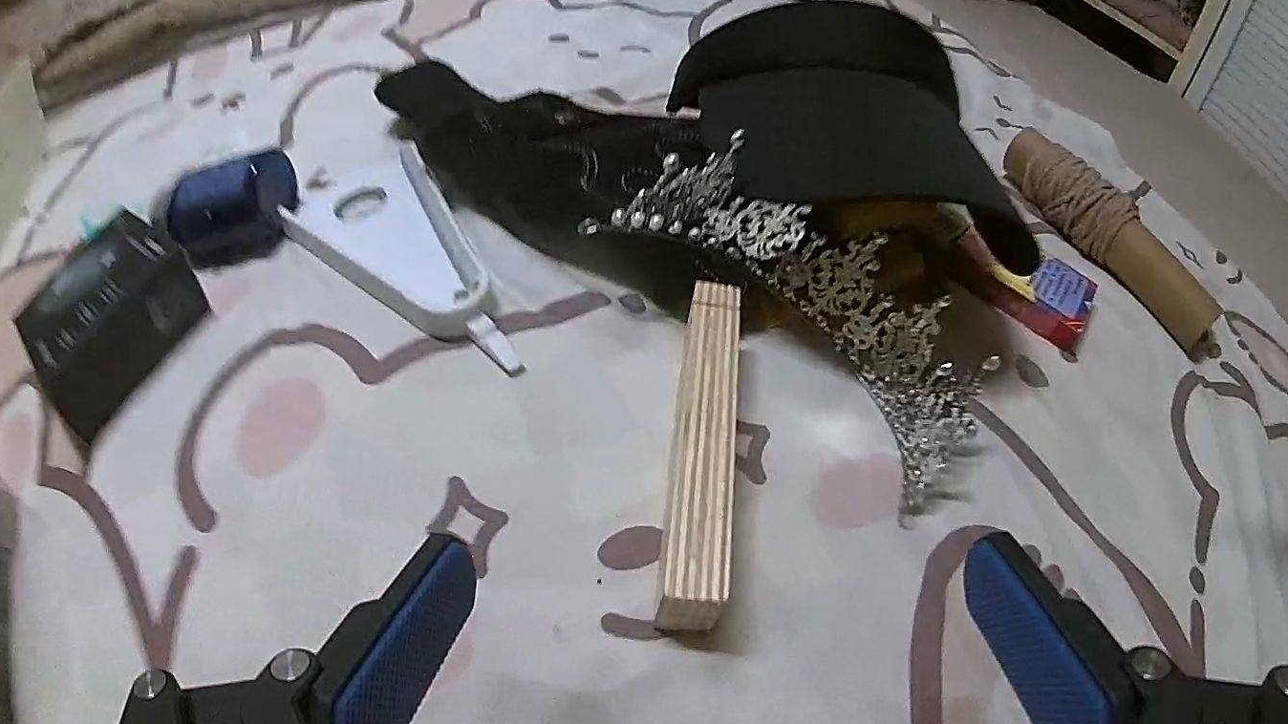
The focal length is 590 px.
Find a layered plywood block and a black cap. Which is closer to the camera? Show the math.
Layered plywood block: pixel (706, 452), depth ≈ 17.2 cm
Black cap: pixel (835, 117), depth ≈ 22.6 cm
Compare the depths: 17.2 < 22.6
Closer to the camera: layered plywood block
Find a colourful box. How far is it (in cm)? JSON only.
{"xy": [1055, 294], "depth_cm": 28.5}
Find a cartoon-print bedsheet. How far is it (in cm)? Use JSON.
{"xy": [243, 480], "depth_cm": 16.4}
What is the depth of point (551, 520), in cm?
18.1
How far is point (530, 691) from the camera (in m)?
0.145
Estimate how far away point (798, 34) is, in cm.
25.2
